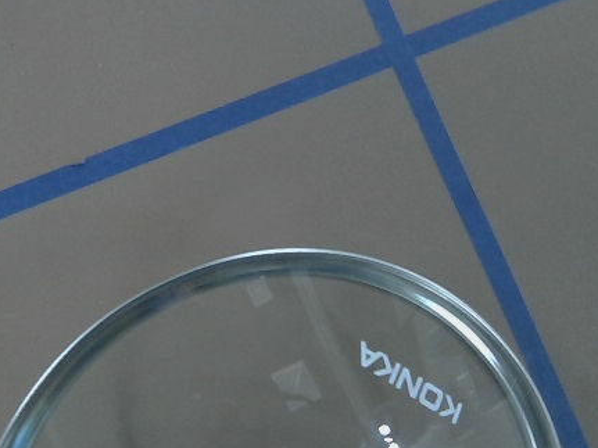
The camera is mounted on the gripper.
What is the true 3D distance from the point at [570, 357] to the point at [375, 151]? Report lengths in cm. Tell me briefly.
Approximately 11.4 centimeters.
Find the distance between the point at [375, 151] and the camera. Report lengths in cm. Tell me briefly.
Looks like 25.7 centimeters.
what depth is the point at [509, 248] at
Report lengths in cm. Tell me briefly.
About 26.2 centimeters from the camera.
distance from camera to the point at [358, 168]? Report lengths in cm. Tell me briefly.
It's 25.6 centimeters away.
More than 49 centimeters between the camera and the point at [543, 39]?
No
Find the depth of the point at [271, 71]. Report lengths in cm. Tell me briefly.
It's 25.4 centimeters away.
